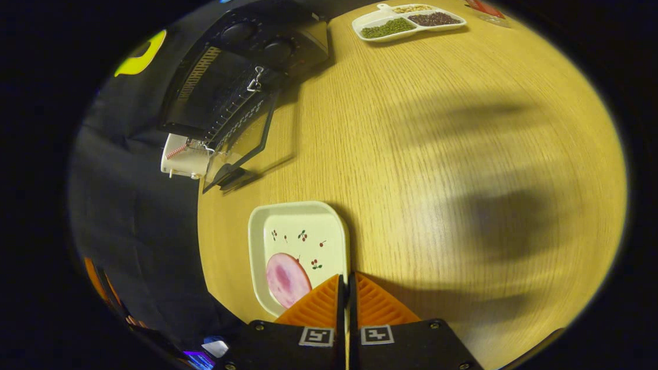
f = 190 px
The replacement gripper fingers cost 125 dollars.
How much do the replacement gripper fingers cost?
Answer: 125 dollars
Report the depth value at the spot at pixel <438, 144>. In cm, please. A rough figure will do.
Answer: 12 centimeters
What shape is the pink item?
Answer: Round and flat
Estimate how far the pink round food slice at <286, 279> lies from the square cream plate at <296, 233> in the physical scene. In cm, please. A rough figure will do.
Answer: 6 centimeters
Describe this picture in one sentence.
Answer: A gripper with orange fingers is over a wooden table holding a cream tray with a pink round slice on it, a black toaster oven with its door open, and a divided dish of small grains or beans.
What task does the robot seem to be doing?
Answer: Probably putting food in the oven
